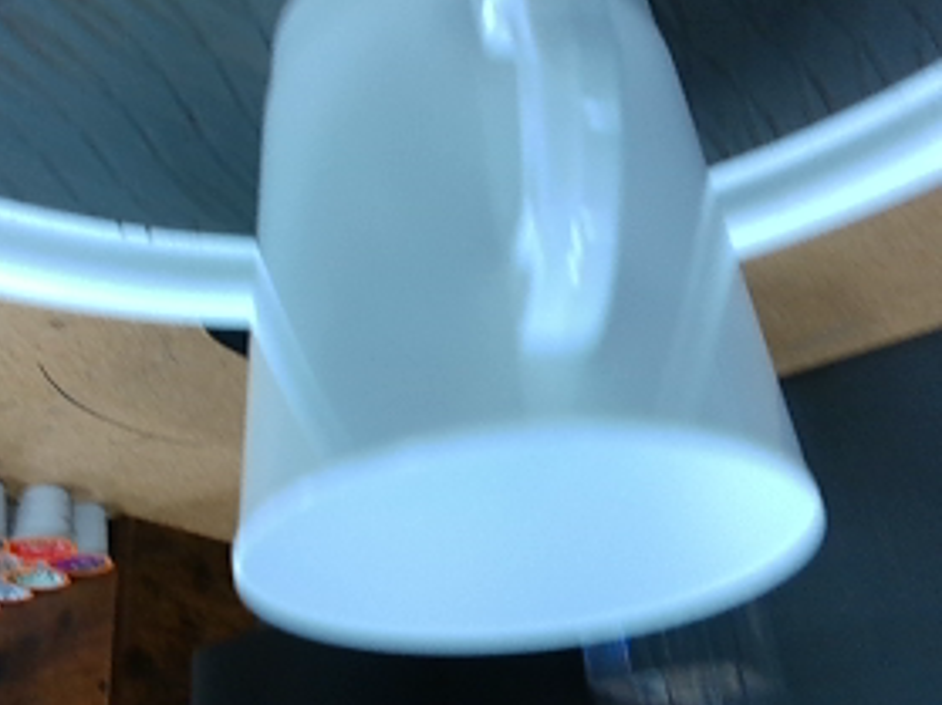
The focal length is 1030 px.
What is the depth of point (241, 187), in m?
0.196
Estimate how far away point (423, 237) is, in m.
0.118
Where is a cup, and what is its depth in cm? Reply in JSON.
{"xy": [525, 440], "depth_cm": 10.2}
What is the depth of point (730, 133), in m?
0.192
